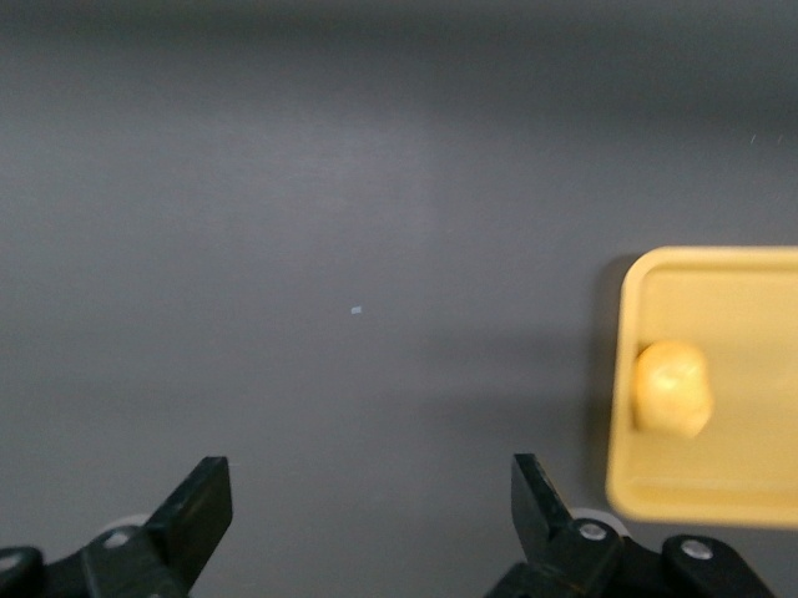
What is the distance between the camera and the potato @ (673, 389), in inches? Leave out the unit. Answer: 17
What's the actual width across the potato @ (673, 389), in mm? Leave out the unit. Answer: 68
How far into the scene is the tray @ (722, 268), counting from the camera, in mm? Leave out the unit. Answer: 448
